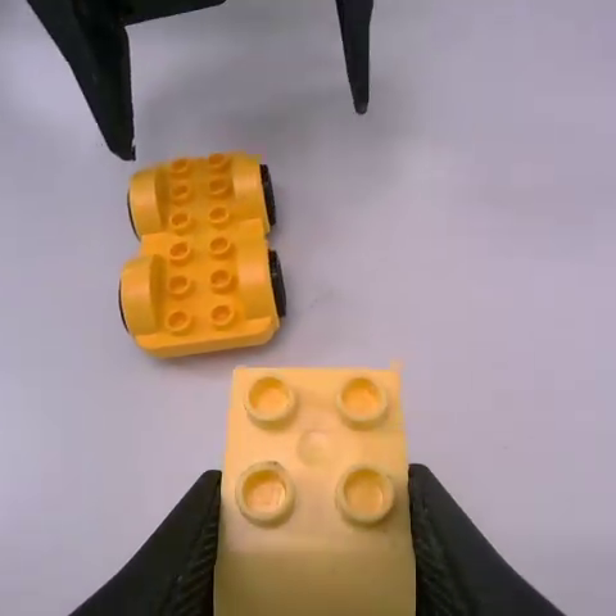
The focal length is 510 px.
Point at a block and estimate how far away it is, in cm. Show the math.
Position in the image: (315, 516)
Edge pixels: (221, 492), (407, 492)
Size in pixels = 407 - 221 = 186 px
Real size ≈ 3.1 cm
Depth = focal length · real size / size in pixels = 510 · 3.1 / 186 = 8.5 cm
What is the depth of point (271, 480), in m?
0.085
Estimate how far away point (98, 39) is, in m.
0.201
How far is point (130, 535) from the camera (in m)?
0.169
